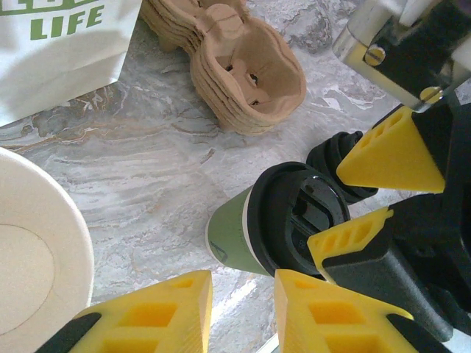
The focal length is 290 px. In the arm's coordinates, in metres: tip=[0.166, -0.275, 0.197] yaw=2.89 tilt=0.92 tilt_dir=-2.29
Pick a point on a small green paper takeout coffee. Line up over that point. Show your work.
Small green paper takeout coffee: pixel (243, 239)
Going straight down, the gripper lands at: (134, 282)
Error right in the image ~ 0.051 m
Error up in the image ~ 0.028 m
Image right, in the arm's axes = (cos(yaw), sin(yaw)) = (cos(2.89), sin(2.89)) = (-0.969, 0.249)
Image up, in the arm's axes = (-sin(yaw), cos(yaw)) = (-0.249, -0.969)
Move = error right * image right + error up * image up = 0.051 * (-0.969, 0.249) + 0.028 * (-0.249, -0.969) = (-0.056, -0.014) m
Goal = tip + move = (0.166, -0.275) + (-0.056, -0.014) = (0.110, -0.289) m
Distance to move = sqrt((-0.056)**2 + (-0.014)**2) = 0.058 m
Lined up already (within 0.02 m)? 0.058 >= 0.02, so no
